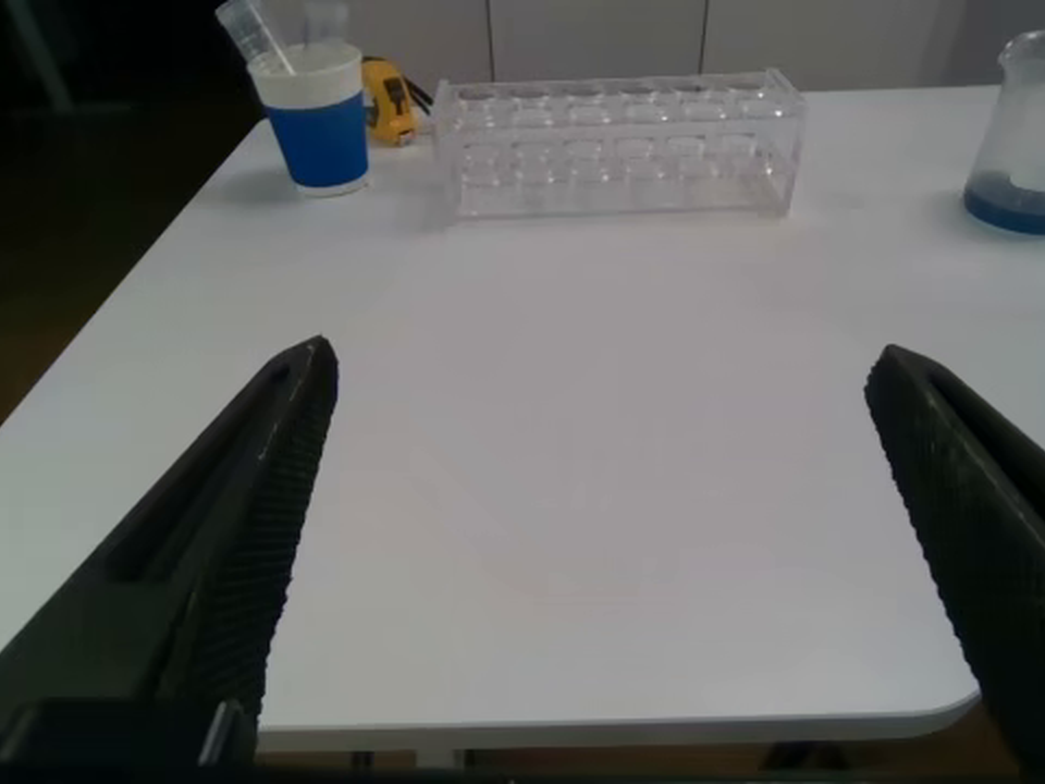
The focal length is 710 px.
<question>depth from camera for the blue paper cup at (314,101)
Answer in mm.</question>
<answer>477mm.</answer>
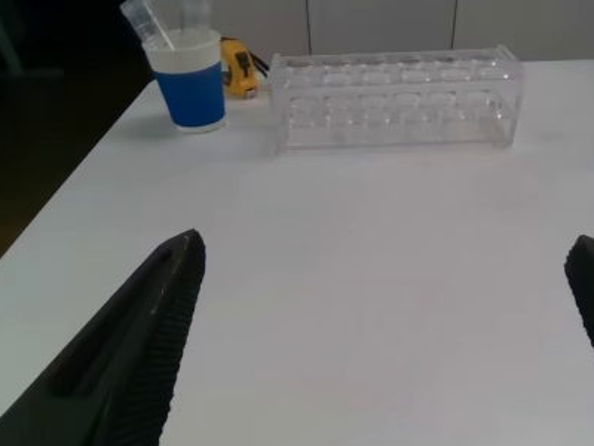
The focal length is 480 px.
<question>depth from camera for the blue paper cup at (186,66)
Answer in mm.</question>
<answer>474mm.</answer>
